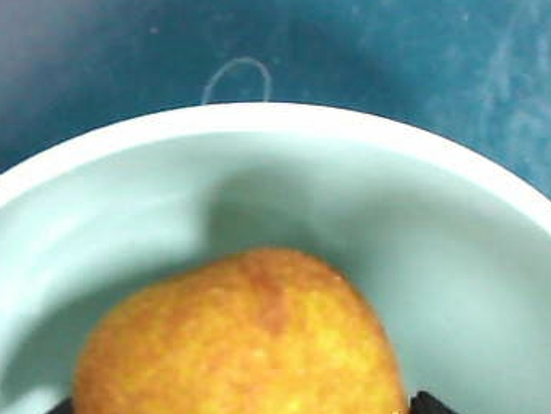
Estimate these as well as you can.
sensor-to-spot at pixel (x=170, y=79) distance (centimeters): 15
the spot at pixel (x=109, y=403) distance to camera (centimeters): 11
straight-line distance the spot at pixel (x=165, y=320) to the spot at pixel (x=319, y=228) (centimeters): 3
